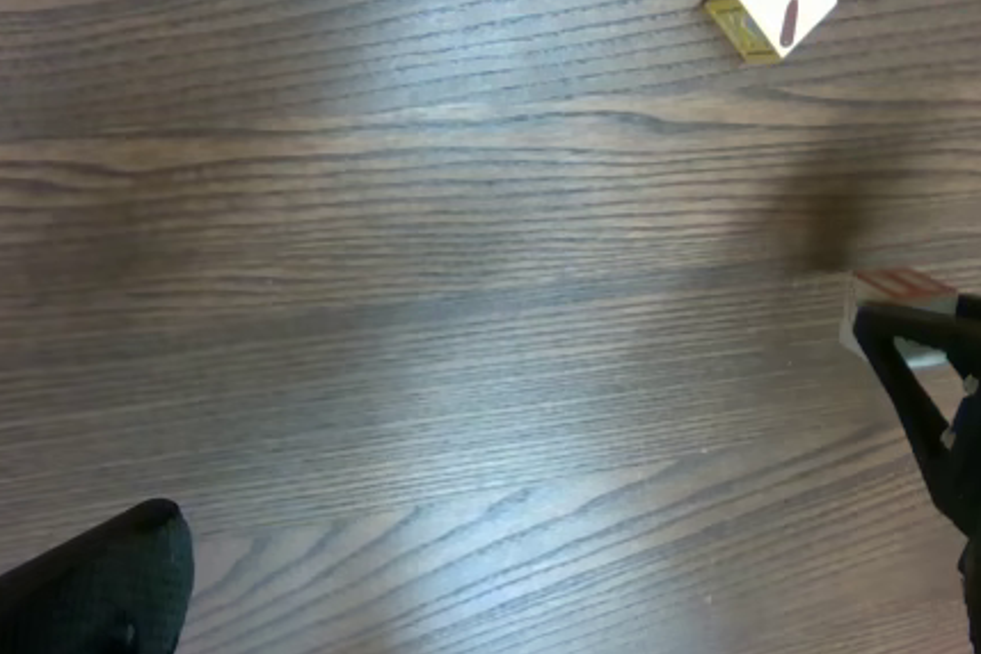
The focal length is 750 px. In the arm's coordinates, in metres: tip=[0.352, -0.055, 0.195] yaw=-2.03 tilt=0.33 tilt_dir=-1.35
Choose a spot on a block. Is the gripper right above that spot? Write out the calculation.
Block: at (771, 1)
Going straight down, the gripper lands at: (428, 241)
Gap right in the picture ≈ 0.121 m
Gap up in the picture ≈ 0.089 m
Picture right, in the arm's axes = (cos(yaw), sin(yaw)) = (cos(-2.03), sin(-2.03)) = (-0.443, -0.896)
Picture up, in the arm's axes = (-sin(yaw), cos(yaw)) = (0.896, -0.443)
Move = gap right × picture right + gap up × picture up = 0.121 × (-0.443, -0.896) + 0.089 × (0.896, -0.443) = (0.026, -0.148) m
New position = tip + move = (0.352, -0.055) + (0.026, -0.148) = (0.378, -0.203) m
Distance to move = √(0.026² + (-0.148)²) = 0.150 m
Lined up (within 0.02 m)? 0.150 ≥ 0.02, so no
